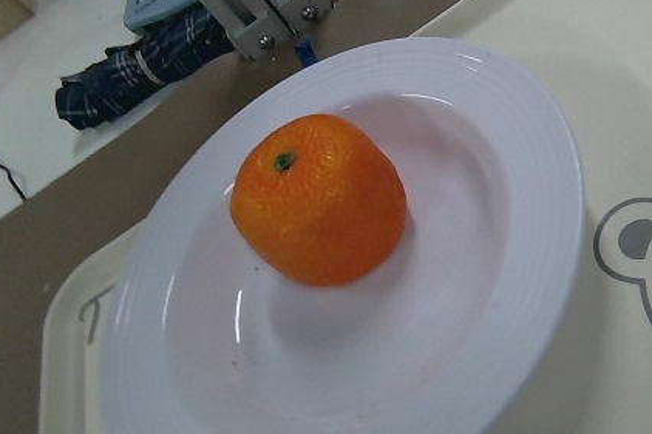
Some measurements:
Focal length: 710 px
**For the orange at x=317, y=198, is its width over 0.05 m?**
yep

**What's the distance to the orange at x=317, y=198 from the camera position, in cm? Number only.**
28.5

